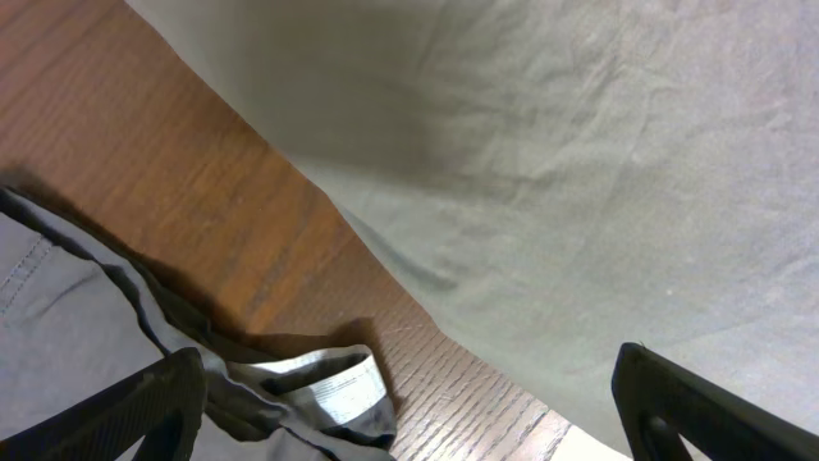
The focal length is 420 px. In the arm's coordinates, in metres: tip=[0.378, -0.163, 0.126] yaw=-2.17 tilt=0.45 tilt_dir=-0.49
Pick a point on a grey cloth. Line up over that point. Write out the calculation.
Grey cloth: at (92, 320)
Spot straight below the gripper: (418, 305)
Gap right in the image ≈ -0.193 m
Gap up in the image ≈ -0.017 m
Image right, in the arm's axes = (cos(yaw), sin(yaw)) = (cos(-2.17), sin(-2.17)) = (-0.564, -0.826)
Image up, in the arm's axes = (-sin(yaw), cos(yaw)) = (0.826, -0.564)
Move = gap right × image right + gap up × image up = -0.193 × (-0.564, -0.826) + (-0.017) × (0.826, -0.564) = (0.095, 0.169) m
New position = tip + move = (0.378, -0.163) + (0.095, 0.169) = (0.473, 0.006) m
Length of the move = √(0.095² + 0.169²) = 0.194 m
Already lined up (within 0.02 m)? 0.194 ≥ 0.02, so no
